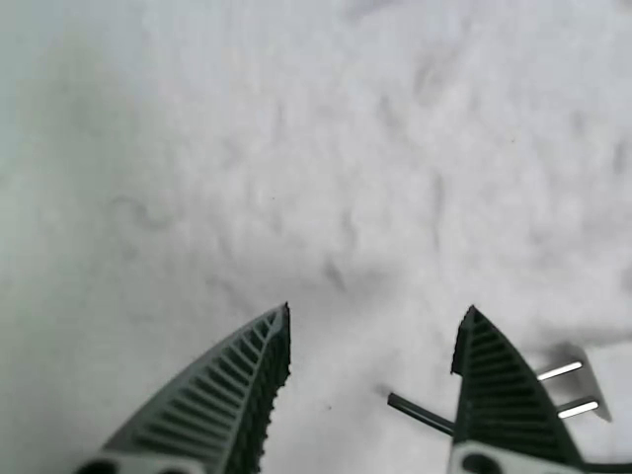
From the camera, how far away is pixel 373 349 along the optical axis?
5.45 inches

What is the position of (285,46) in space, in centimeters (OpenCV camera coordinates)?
(-0.6, -5.7, 14.0)

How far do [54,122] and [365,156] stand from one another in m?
0.104

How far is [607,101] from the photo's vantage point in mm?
128

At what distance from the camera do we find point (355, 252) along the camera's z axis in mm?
139

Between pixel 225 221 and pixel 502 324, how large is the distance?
9.0cm

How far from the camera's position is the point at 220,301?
0.475 ft

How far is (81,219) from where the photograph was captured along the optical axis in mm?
151

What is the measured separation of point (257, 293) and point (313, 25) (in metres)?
0.085

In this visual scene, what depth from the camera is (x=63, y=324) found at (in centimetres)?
15.3

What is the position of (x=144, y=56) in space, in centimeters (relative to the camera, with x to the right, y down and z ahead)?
(-5.2, -5.7, 14.6)

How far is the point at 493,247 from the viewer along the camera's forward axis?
0.133 metres

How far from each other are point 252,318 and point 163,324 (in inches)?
1.18

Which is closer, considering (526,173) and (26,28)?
(526,173)

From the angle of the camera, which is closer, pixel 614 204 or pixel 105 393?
pixel 614 204

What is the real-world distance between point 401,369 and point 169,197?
0.091m

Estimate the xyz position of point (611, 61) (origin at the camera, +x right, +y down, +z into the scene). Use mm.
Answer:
(87, -48, 127)

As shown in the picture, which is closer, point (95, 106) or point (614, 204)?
point (614, 204)

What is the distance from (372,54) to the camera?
136mm

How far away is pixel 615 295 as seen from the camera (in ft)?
0.423

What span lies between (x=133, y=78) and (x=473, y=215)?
0.116 m
